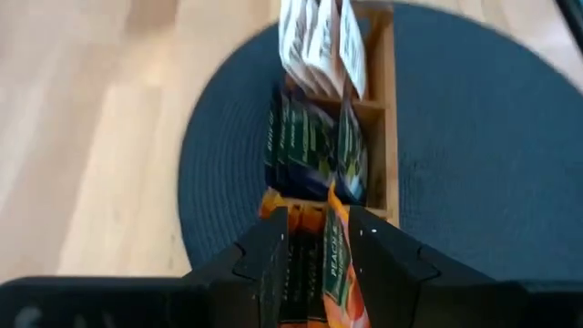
Question: The surface at (288, 50) or the surface at (107, 195), farther from camera?
Answer: the surface at (107, 195)

Question: Tell me whether the surface at (487, 264) is closer to the camera than the surface at (47, 78).
Answer: yep

Question: What is the true 3D distance from the surface at (402, 274) to the surface at (288, 50)?
Answer: 16.1 cm

Question: Tell me the distance between the surface at (487, 264) and the surface at (107, 195).
Answer: 28.9 cm

Question: If you measured straight from the surface at (138, 122) to the surface at (57, 104) with a ruler, what would you get?
Answer: 7.3 cm

